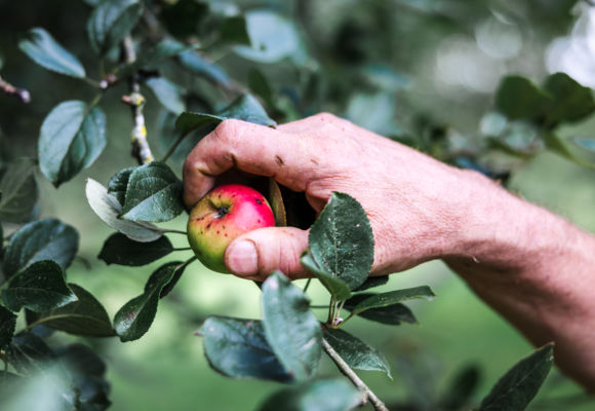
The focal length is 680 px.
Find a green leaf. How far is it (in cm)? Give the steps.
Location: (290, 327)
Endpoints: (273, 272), (308, 378)
Size in the image = sqrt((308 - 273)**2 + (378 - 272)**2) = 112 px
True size ~ 5.1 cm
Depth = focal length * true size / size in the image = 680 * 5.1 / 112 = 31.0 cm
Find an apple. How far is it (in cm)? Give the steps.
Location: (225, 221)
Endpoints: (193, 250), (258, 191)
Size in the image = sqrt((258 - 193)**2 + (250 - 191)**2) = 88 px
True size ~ 4.9 cm
Depth = focal length * true size / size in the image = 680 * 4.9 / 88 = 37.9 cm
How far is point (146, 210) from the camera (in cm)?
37.6
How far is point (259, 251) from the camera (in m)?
0.366
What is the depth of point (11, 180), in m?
0.447
